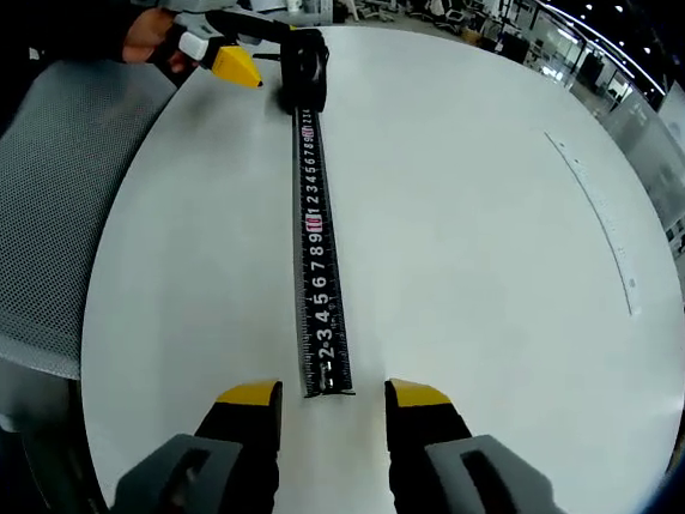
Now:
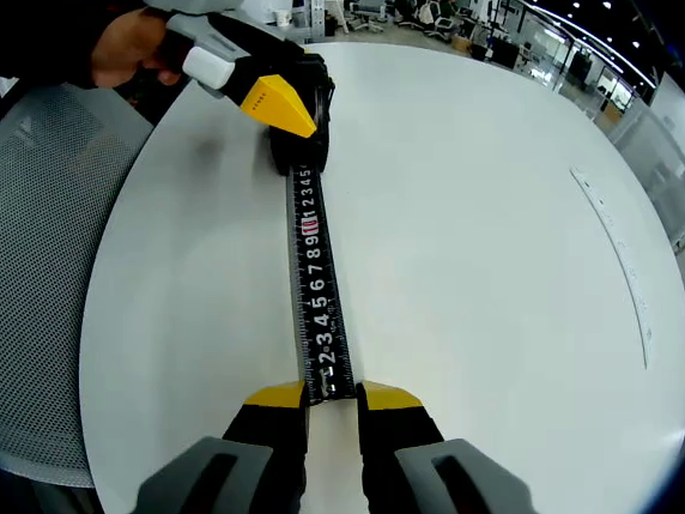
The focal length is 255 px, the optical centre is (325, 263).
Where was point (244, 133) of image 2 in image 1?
[258, 88]
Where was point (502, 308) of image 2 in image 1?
[464, 206]
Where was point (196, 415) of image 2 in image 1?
[198, 273]
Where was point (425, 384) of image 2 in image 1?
[394, 248]
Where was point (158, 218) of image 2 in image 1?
[185, 144]
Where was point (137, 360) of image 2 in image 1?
[153, 240]
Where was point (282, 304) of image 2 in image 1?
[280, 188]
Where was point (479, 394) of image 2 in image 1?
[446, 267]
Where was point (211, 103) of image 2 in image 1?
hidden
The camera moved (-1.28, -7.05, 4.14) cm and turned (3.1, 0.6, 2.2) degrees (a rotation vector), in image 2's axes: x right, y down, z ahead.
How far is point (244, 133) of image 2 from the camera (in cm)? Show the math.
In image 1: (258, 88)
Lens distortion: too large to triangulate
Estimated depth ≈ 23.0 cm
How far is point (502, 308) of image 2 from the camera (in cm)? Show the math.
In image 1: (464, 206)
Lens distortion: too large to triangulate
Estimated depth ≈ 14.1 cm
